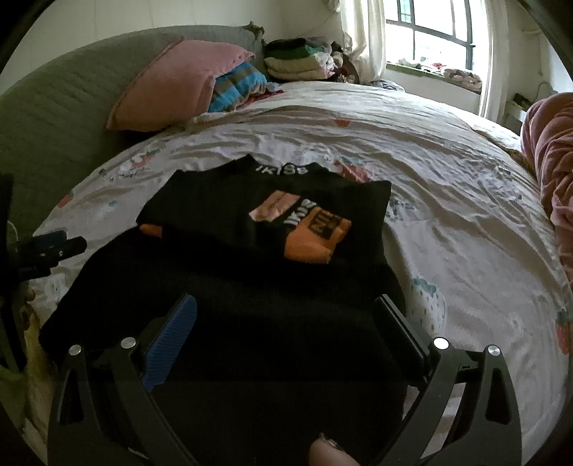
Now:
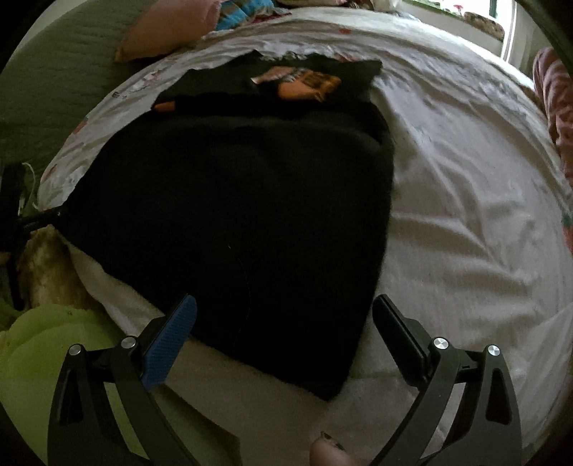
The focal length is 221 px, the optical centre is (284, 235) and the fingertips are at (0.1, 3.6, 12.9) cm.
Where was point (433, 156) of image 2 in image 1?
[446, 334]
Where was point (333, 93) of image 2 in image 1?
[341, 242]
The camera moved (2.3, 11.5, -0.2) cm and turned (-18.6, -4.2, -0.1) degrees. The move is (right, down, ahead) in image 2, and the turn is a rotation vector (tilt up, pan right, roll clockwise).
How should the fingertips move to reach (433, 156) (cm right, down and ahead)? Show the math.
Match in image 1: (446, 334)
Lens distortion: too large to triangulate
Estimated depth ≈ 16.1 cm
Right of the camera ≈ 13.8 cm
Down from the camera ≈ -7.4 cm
From the fingertips = (right, down, depth) − fingertips = (13.8, -7.4, 16.1) − (0.1, 3.6, 12.9) = (13.7, -11.0, 3.2) cm
Between the fingers? no
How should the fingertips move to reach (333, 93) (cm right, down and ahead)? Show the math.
Match in image 1: (341, 242)
Lens distortion: too large to triangulate
Estimated depth ≈ 23.2 cm
Right of the camera ≈ 6.1 cm
Down from the camera ≈ -18.0 cm
From the fingertips = (right, down, depth) − fingertips = (6.1, -18.0, 23.2) − (0.1, 3.6, 12.9) = (6.0, -21.6, 10.3) cm
Between the fingers? no
